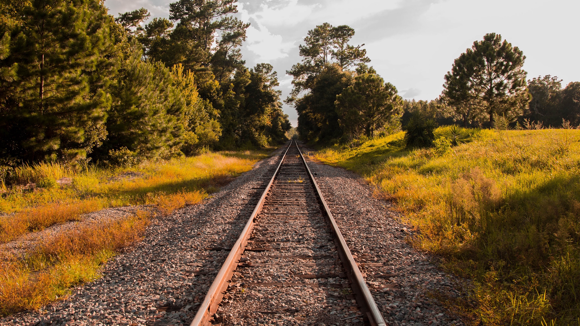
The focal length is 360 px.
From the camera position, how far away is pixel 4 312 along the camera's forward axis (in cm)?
364

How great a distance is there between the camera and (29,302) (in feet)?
12.2

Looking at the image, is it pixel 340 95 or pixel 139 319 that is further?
pixel 340 95

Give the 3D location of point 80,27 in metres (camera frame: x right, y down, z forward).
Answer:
(-8.01, -5.18, 12.86)

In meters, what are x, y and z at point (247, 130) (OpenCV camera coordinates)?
(-5.42, -4.03, 44.33)

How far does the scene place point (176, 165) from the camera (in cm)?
1902

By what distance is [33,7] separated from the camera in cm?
1209

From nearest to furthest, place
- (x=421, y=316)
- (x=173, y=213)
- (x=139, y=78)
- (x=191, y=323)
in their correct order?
(x=191, y=323)
(x=421, y=316)
(x=173, y=213)
(x=139, y=78)

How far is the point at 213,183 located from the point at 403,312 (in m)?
10.5

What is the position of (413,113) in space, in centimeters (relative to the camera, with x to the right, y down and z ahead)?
(746, -310, 2322)

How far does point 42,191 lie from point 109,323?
924 centimetres

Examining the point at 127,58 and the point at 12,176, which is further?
the point at 127,58

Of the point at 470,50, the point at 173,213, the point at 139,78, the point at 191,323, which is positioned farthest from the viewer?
the point at 470,50

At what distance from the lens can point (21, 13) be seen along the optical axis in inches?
542

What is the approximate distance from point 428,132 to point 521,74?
46.8 ft

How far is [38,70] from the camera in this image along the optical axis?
478 inches

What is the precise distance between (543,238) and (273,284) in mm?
3949

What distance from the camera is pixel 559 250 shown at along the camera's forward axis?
5.26m

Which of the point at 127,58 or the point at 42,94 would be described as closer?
the point at 42,94

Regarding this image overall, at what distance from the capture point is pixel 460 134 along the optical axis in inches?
879

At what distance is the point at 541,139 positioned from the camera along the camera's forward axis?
53.7ft

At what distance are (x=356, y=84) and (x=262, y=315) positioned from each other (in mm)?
30799

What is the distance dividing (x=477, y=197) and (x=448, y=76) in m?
29.5
